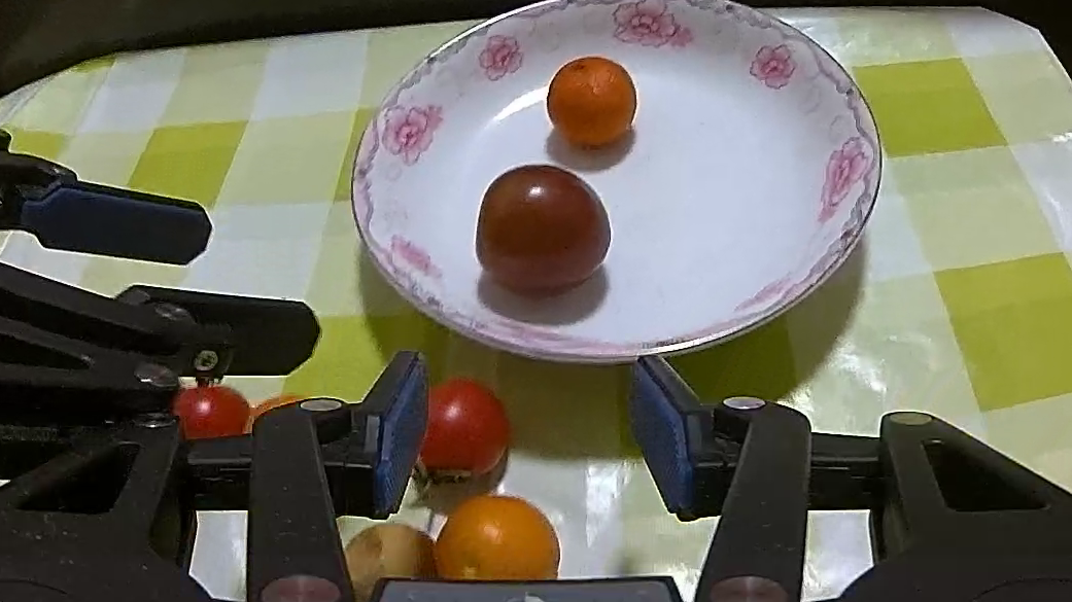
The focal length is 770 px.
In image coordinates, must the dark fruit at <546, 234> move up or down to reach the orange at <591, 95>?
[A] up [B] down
[A] up
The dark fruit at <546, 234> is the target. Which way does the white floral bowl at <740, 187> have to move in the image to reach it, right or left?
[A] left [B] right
[A] left
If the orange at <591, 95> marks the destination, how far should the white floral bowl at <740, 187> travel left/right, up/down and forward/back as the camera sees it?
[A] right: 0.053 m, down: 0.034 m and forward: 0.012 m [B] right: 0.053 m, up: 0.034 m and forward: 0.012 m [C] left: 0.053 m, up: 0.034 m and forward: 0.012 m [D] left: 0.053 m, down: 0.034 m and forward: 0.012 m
[C] left: 0.053 m, up: 0.034 m and forward: 0.012 m
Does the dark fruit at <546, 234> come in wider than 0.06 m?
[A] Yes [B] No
[B] No
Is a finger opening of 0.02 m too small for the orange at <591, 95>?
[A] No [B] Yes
[B] Yes
